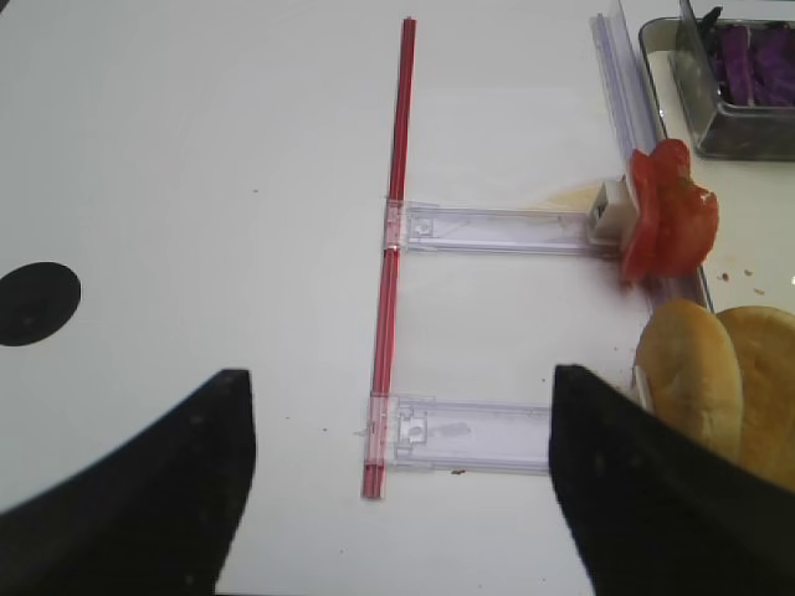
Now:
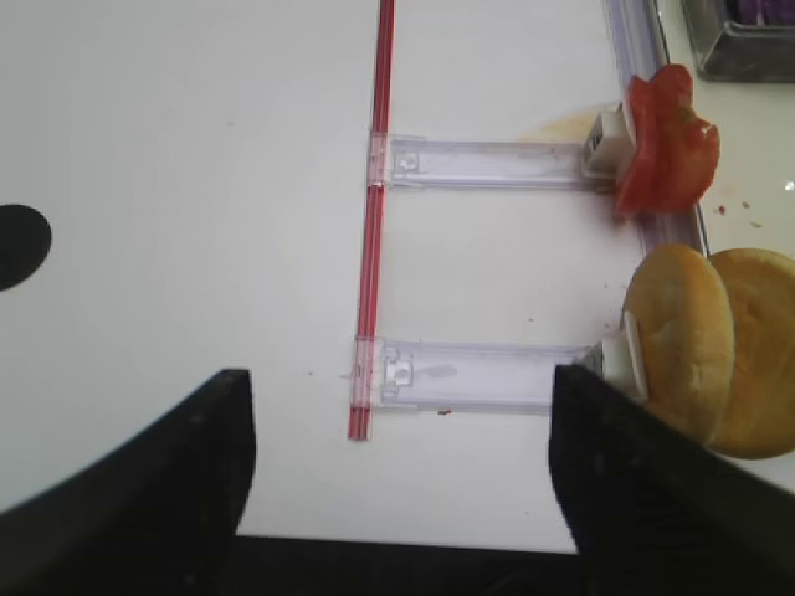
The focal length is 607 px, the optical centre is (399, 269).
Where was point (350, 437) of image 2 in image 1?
[364, 496]
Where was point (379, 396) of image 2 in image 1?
[393, 453]
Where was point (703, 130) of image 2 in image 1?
[702, 198]
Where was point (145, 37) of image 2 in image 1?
[181, 117]
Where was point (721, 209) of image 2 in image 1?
[724, 276]
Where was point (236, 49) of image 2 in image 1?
[264, 127]
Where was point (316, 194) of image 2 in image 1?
[334, 257]
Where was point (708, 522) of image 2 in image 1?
on the gripper
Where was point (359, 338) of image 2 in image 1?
[374, 394]
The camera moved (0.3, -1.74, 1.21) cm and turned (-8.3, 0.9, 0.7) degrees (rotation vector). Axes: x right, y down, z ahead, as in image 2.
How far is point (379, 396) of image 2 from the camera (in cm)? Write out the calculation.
Match in image 1: (393, 453)
Lens distortion: small
Without the rotation = (393, 453) rotated by (8.3, -0.9, -0.7) degrees = (385, 361)
Parallax in y = 361 − 396 = -35 px
Pixels from centre = 361 − 269 = 92 px
Depth = (focal length × move down − pixels from centre × move ahead) / parallax = (607 × (-1.74) − 92 × 1.21) / (-35) = (-1056.18 − 111.32) / (-35) = -1167.5 / (-35) = 33.4 cm
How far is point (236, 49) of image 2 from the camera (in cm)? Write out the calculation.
Match in image 1: (264, 127)
Lens distortion: small
Without the rotation = (264, 127) rotated by (8.3, -0.9, -0.7) degrees = (245, 31)
Parallax in y = 31 − 49 = -18 px
Pixels from centre = 31 − 269 = -238 px
Depth = (focal length × move down − pixels from centre × move ahead) / parallax = (607 × (-1.74) − (-238) × 1.21) / (-18) = (-1056.18 − (-287.98)) / (-18) = -768.2 / (-18) = 42.7 cm
